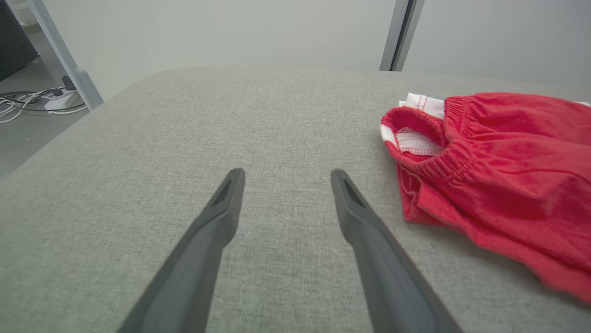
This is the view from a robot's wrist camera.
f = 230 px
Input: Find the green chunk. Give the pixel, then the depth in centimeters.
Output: I can't spot any green chunk.
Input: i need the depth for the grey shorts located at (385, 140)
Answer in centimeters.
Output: I'd need a view that shows the grey shorts, and this one doesn't.
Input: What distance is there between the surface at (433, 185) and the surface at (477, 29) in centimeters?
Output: 66.1 centimeters
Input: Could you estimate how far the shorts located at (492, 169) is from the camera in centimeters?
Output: 12.1 centimeters
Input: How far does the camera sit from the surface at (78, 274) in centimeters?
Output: 13.6 centimeters
